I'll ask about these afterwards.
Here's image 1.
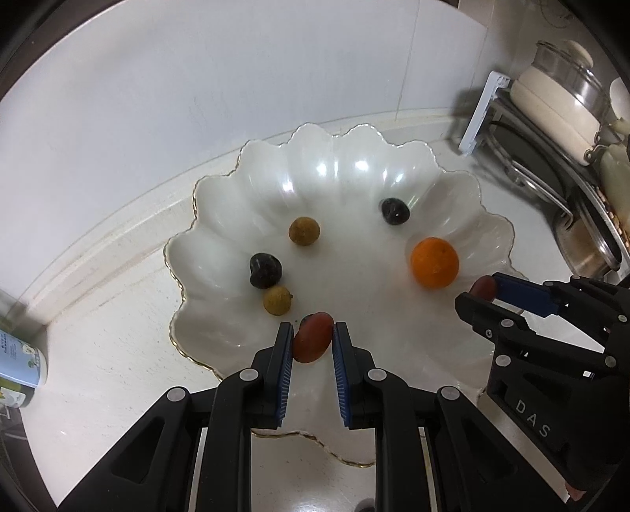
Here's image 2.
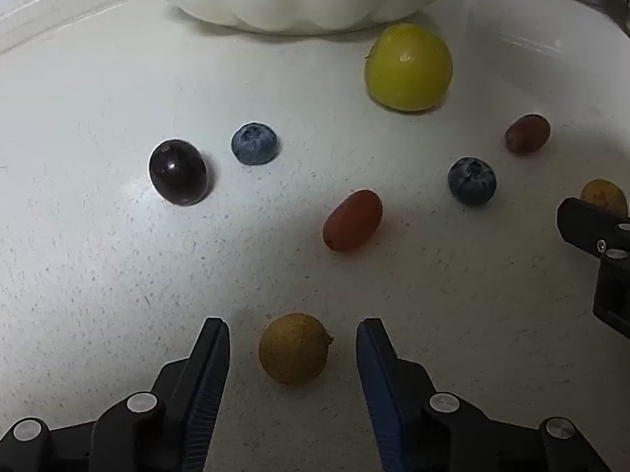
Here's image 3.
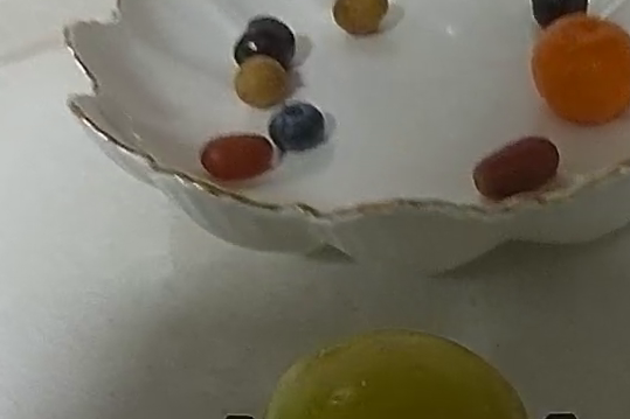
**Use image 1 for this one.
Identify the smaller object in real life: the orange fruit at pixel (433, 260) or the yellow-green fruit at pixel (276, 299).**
yellow-green fruit

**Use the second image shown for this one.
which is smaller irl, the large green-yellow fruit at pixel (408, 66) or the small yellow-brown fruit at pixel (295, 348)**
small yellow-brown fruit

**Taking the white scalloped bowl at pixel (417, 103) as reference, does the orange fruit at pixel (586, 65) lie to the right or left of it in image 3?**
right

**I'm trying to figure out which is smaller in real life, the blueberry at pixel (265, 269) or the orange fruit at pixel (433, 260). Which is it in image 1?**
blueberry

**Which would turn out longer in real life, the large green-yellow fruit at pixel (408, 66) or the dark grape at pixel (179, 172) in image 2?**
large green-yellow fruit

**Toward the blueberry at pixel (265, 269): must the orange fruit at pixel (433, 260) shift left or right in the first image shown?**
left

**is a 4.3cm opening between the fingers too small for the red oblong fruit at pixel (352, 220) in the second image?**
No.

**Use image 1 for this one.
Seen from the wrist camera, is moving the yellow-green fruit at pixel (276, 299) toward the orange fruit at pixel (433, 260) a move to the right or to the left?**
right

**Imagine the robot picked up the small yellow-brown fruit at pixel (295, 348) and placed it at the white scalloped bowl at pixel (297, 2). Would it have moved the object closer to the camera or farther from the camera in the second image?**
farther

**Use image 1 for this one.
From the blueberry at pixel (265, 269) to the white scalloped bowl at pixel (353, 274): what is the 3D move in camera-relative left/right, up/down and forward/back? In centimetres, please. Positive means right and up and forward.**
[+7.3, -0.5, +2.5]

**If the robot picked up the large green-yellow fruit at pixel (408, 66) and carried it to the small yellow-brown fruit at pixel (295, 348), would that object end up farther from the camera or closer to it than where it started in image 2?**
closer

